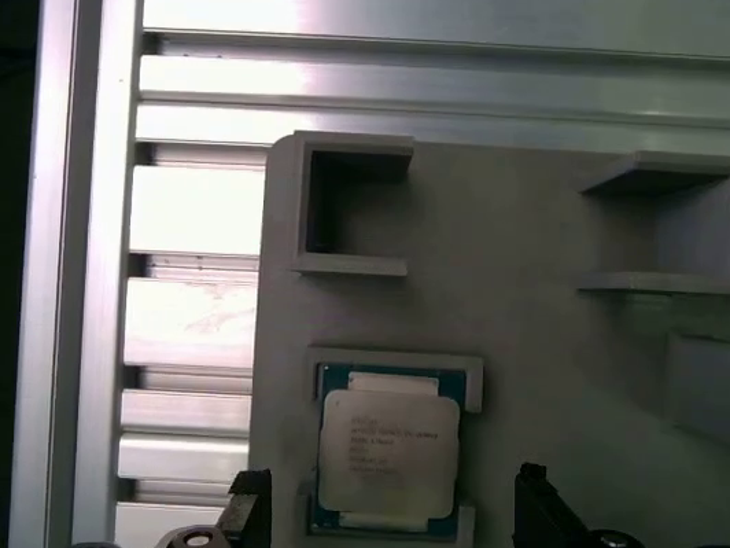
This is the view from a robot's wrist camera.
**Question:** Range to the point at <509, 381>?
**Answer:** ~18.6 cm

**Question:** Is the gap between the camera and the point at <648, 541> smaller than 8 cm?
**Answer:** No

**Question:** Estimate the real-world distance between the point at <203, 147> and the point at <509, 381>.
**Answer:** ~13.5 cm

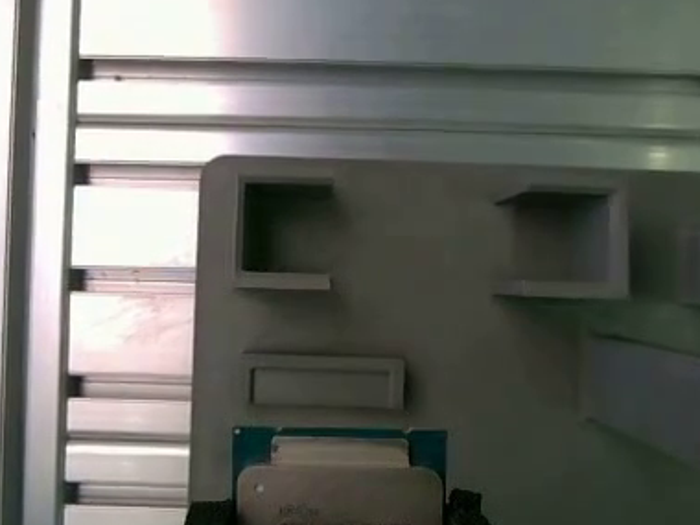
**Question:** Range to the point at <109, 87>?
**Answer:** ~27.1 cm

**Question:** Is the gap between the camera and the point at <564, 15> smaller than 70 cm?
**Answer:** Yes

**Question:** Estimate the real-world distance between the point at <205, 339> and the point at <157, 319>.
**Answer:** ~2.2 cm

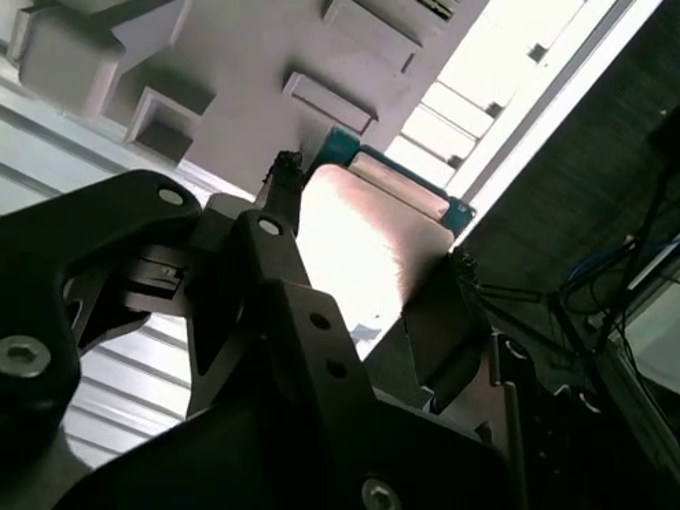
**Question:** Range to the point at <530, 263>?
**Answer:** ~139.6 cm

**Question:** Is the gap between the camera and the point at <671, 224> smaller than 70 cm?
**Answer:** No

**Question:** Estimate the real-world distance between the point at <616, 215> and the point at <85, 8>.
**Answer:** ~130.4 cm

